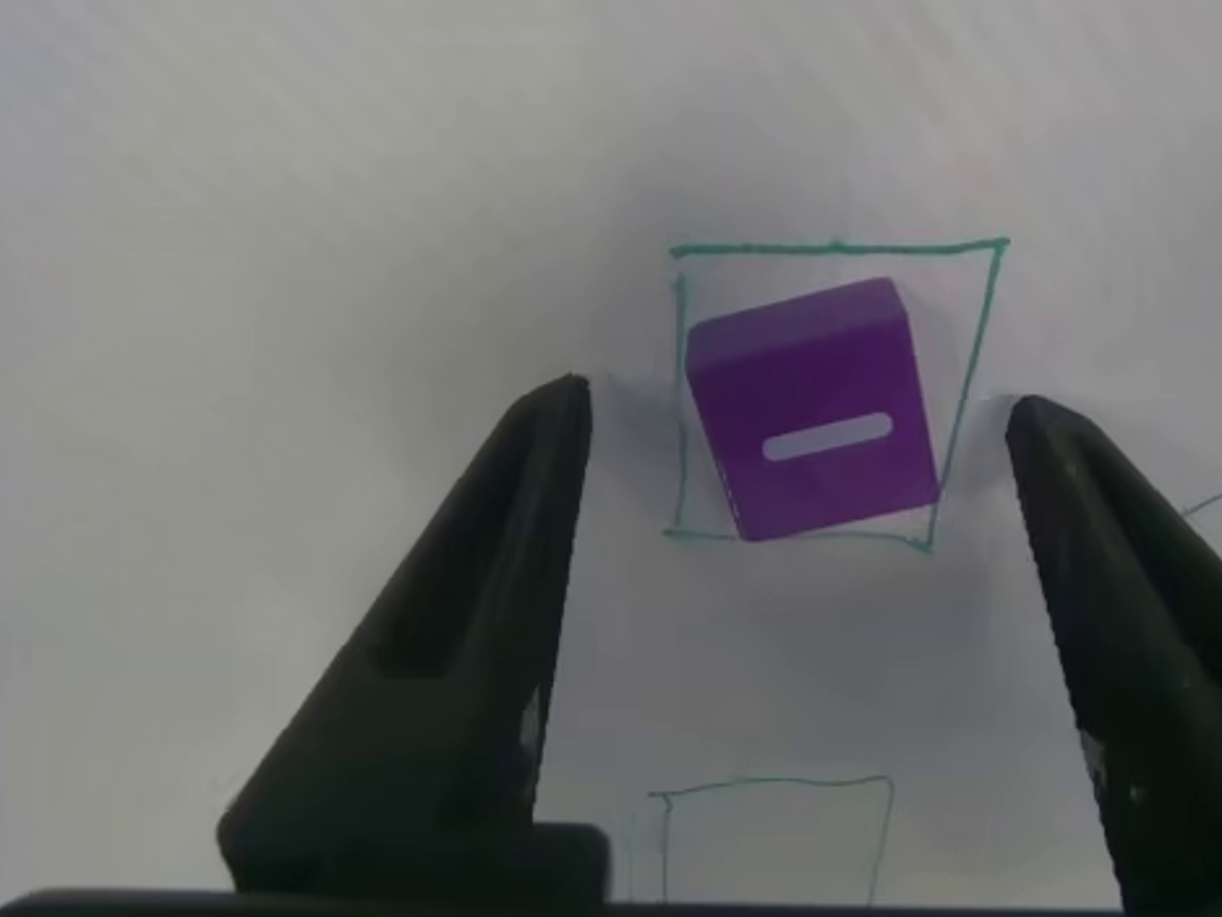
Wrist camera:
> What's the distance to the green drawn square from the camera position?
11.9 cm
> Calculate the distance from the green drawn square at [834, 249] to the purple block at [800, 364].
2.0 cm
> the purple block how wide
2.9 cm
